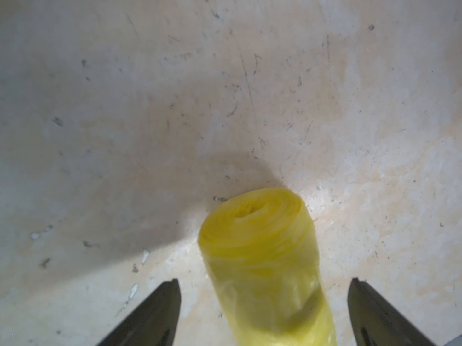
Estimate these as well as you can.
gripper centering move for the labelled yellow roll (millimetres; positive means right and up):
(+3, -1)
